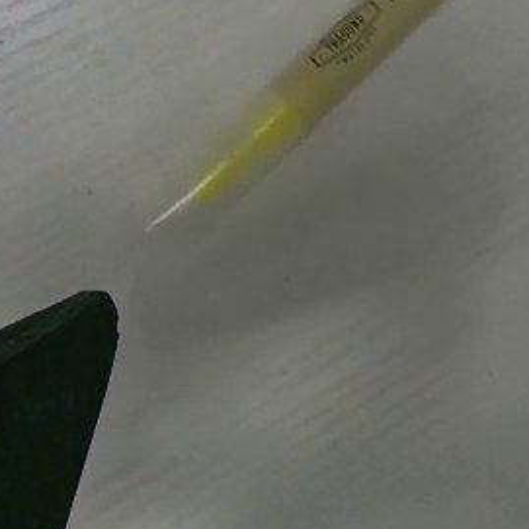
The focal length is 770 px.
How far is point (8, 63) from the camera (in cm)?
14.7
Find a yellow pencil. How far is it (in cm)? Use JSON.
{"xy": [406, 0], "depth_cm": 15.8}
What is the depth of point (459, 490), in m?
0.192
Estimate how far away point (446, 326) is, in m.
0.181
